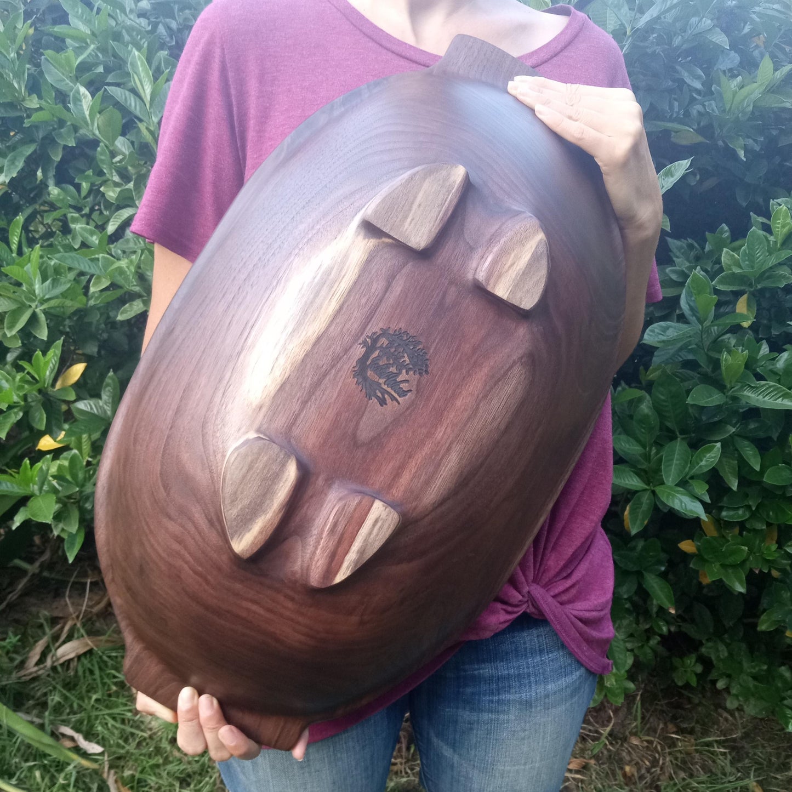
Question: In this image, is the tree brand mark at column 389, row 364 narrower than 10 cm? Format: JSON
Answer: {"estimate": true}

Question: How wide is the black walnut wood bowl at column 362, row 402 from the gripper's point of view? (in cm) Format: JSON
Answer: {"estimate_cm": 31.9}

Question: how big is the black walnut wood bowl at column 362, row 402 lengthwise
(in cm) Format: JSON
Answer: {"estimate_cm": 54.6}

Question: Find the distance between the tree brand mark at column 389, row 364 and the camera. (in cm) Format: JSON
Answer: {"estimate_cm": 69.0}

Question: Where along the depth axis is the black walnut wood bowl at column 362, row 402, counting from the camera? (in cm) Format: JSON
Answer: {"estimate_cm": 68.5}

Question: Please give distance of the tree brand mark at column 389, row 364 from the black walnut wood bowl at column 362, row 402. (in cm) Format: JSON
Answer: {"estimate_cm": 3.4}

